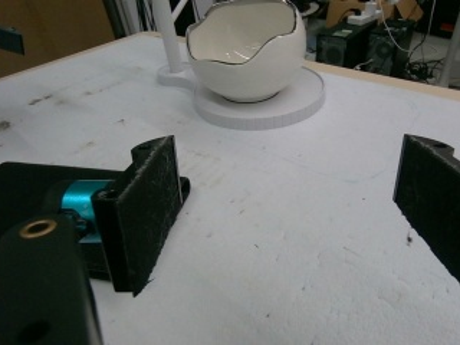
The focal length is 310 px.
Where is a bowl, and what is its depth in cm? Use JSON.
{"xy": [246, 39], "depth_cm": 39.9}
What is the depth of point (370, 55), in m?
1.622
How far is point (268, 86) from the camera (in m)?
0.338
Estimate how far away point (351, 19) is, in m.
1.620
